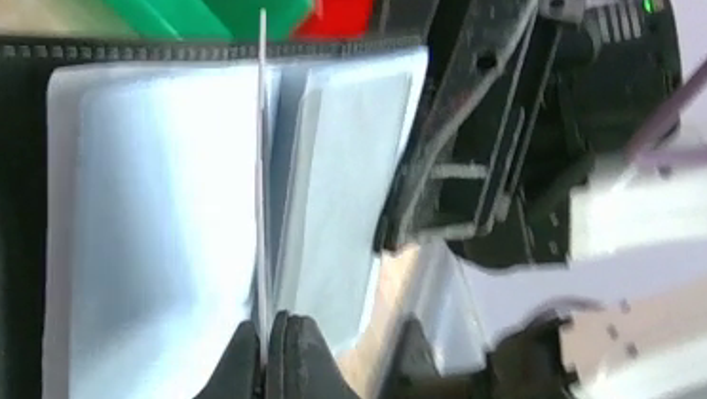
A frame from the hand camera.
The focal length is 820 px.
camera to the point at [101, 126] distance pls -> 14.0 cm
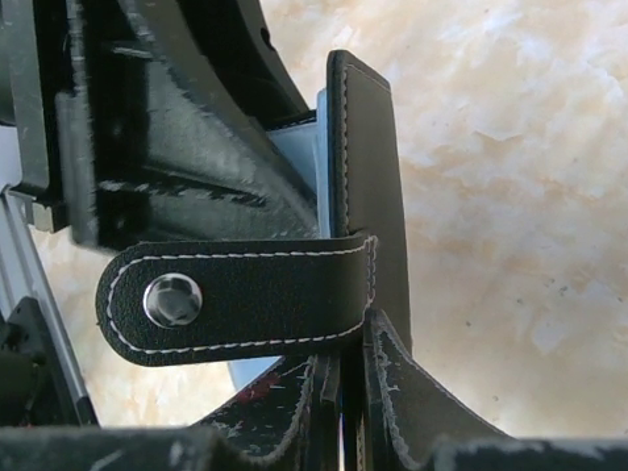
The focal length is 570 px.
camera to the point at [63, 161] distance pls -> 16.8 cm
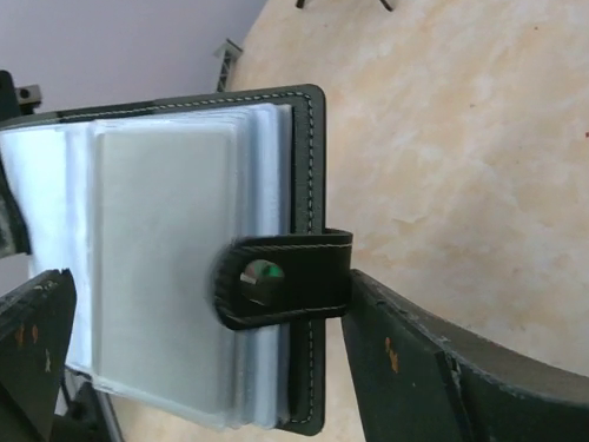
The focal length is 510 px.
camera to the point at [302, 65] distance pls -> 57.1 cm
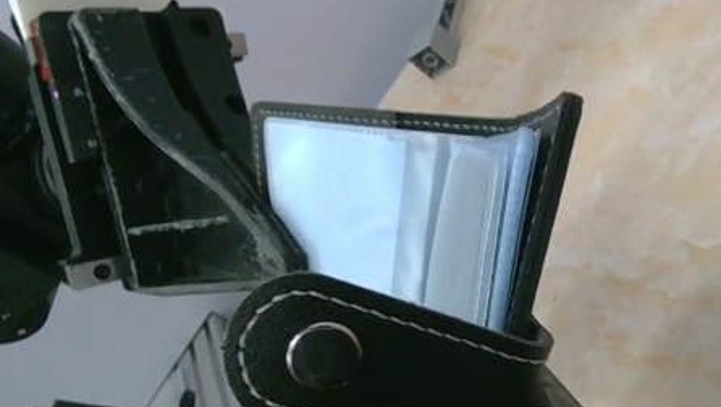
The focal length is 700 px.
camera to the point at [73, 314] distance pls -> 77.2 cm
